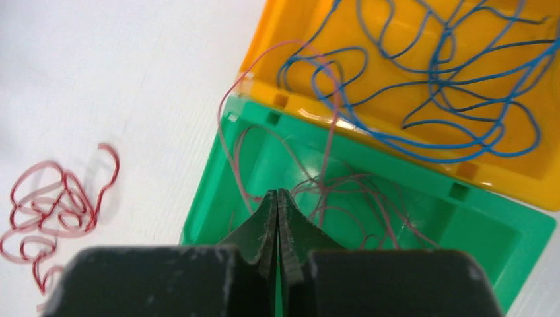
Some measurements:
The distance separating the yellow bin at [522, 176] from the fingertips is 0.11 m.
